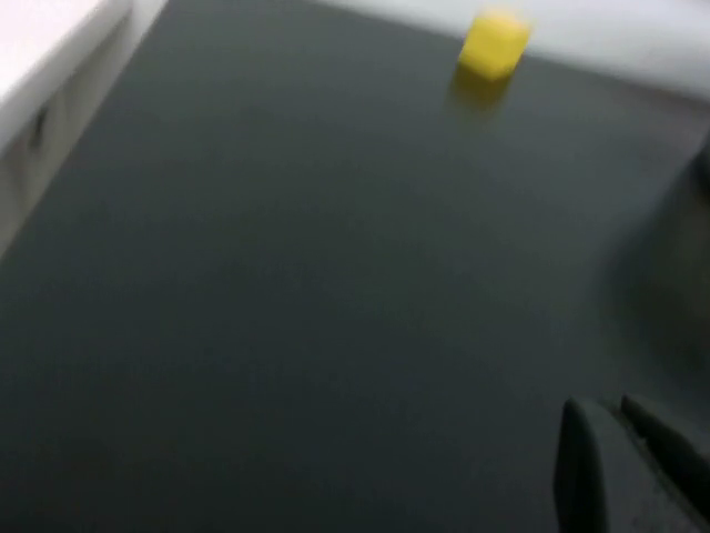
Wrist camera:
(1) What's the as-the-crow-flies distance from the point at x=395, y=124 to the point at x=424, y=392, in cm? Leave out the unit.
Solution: 21.8
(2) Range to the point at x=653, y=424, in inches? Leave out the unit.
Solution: 3.9
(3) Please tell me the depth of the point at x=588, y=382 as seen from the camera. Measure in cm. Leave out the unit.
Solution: 29.9
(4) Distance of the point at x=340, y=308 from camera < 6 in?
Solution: no
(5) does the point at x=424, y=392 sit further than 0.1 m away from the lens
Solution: yes
